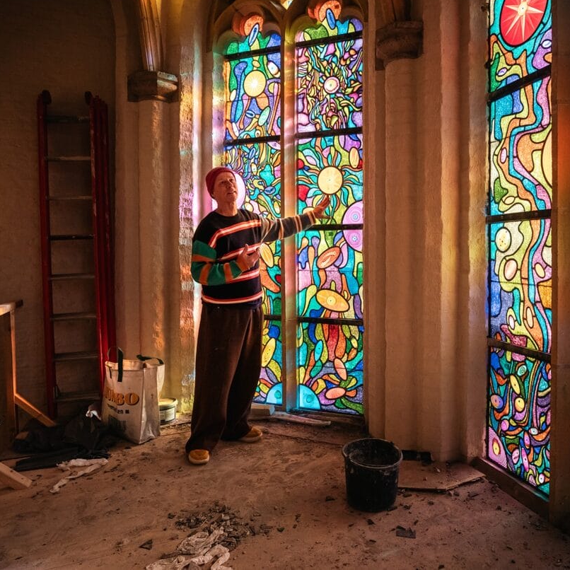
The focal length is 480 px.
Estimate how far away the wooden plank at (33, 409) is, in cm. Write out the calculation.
Opposite edges: (13, 393), (54, 425)
True span ~ 40.2 cm
Span in pixels = sqrt((54 - 13)**2 + (425 - 393)**2) = 52 px
Distance from the camera = focal length * true span / span in pixels = 480 * 40.2 / 52 = 371.1 cm
